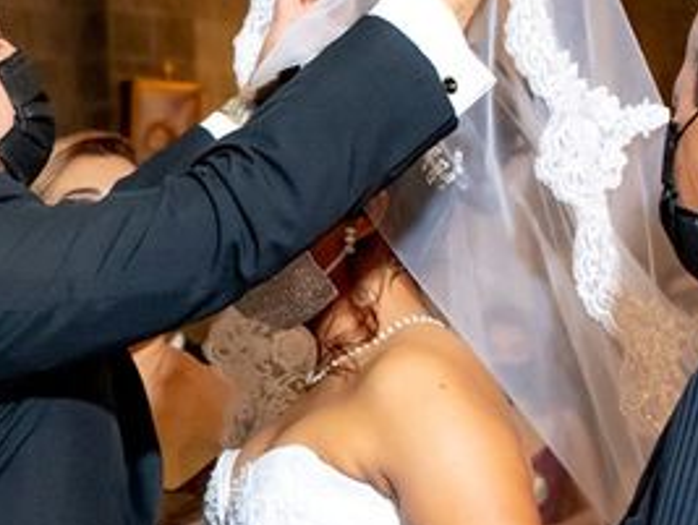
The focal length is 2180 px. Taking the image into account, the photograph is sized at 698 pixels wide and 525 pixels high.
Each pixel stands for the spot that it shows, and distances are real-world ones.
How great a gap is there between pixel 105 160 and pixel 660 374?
1533mm

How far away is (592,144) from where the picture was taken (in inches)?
102

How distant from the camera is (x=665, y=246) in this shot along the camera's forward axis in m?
2.69

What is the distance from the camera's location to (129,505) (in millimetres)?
2327

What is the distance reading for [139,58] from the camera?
1446 cm

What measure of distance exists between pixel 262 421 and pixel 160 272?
1117 mm

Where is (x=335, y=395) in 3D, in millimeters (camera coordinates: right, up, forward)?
(-17, -167, 2750)

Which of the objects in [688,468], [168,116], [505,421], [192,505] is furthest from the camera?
[168,116]

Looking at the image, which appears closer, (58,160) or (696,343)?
(696,343)

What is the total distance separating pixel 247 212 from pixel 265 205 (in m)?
0.02

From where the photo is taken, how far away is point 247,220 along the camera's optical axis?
2058 mm

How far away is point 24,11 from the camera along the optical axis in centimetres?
1425

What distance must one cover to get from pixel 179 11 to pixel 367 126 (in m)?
12.8

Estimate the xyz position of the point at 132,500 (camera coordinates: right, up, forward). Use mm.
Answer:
(-237, -260, 2382)

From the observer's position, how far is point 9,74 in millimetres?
2339

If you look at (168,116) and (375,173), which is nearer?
(375,173)

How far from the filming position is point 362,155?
2.09 m

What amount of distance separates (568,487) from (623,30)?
1.02m

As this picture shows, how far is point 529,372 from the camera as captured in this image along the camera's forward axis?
2650 millimetres

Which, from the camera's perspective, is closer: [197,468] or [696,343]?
[696,343]

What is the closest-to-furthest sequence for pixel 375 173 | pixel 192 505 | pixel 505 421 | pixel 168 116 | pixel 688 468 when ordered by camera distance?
pixel 688 468, pixel 375 173, pixel 505 421, pixel 192 505, pixel 168 116

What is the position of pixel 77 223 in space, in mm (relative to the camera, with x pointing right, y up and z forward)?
(-258, 37, 2053)

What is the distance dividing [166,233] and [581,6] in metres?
0.82
